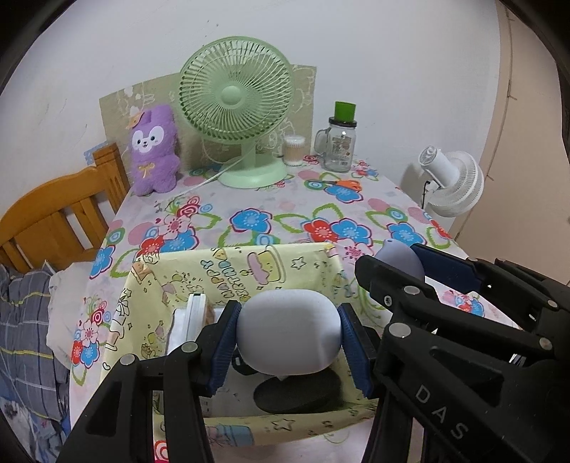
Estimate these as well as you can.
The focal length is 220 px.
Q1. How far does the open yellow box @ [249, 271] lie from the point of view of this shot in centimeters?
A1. The open yellow box @ [249, 271] appears at a camera distance of 20.6 centimeters.

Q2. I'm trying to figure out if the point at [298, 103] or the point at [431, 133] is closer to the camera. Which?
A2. In the comparison between the point at [298, 103] and the point at [431, 133], the closer to the camera is the point at [298, 103].

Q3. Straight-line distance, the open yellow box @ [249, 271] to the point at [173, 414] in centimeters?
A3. Taking depth into account, the open yellow box @ [249, 271] and the point at [173, 414] are 16.7 centimeters apart.

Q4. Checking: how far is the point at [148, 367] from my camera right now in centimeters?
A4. Relative to the camera, the point at [148, 367] sits at a depth of 6.3 centimeters.

